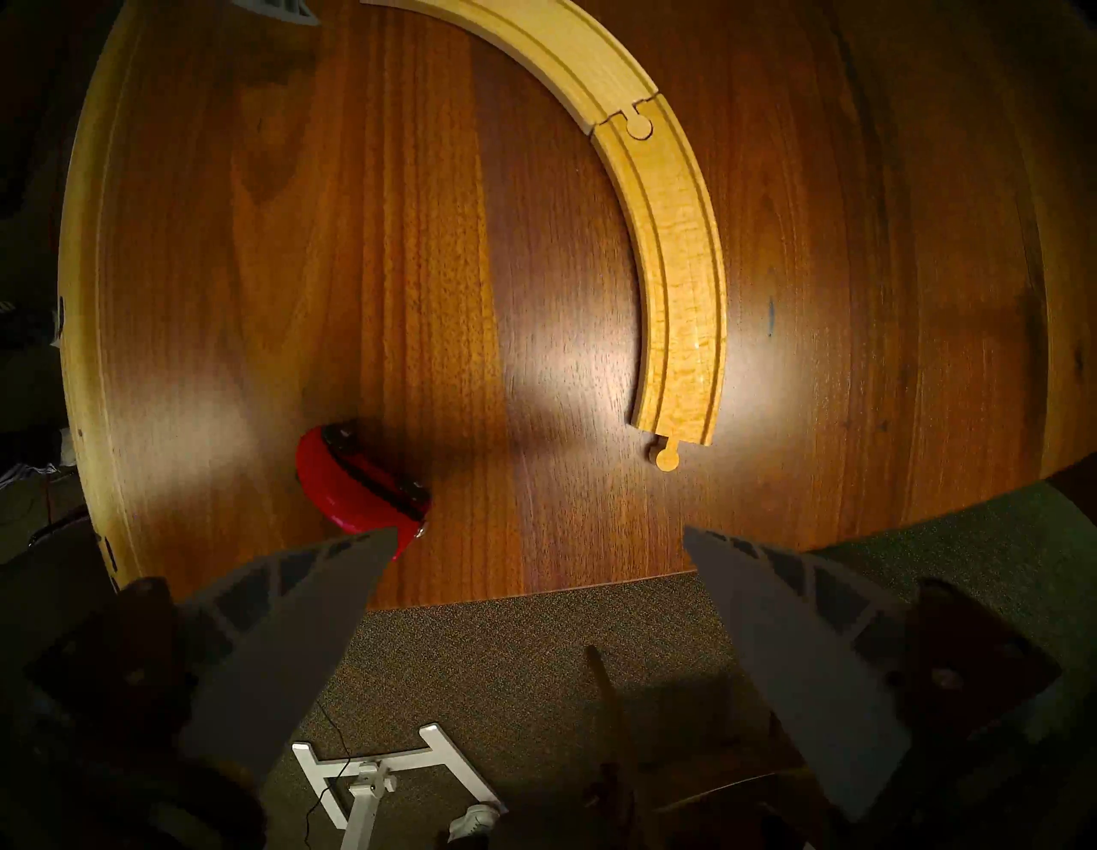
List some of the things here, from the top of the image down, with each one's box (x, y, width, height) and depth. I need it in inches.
- wooden toy train track: [362, 0, 365, 471]; 7.1 in
- red toy train: [296, 423, 135, 134]; 6.9 in
- wooden chair: [585, 646, 250, 204]; 26.4 in
- white metal stand: [292, 724, 215, 126]; 41.0 in

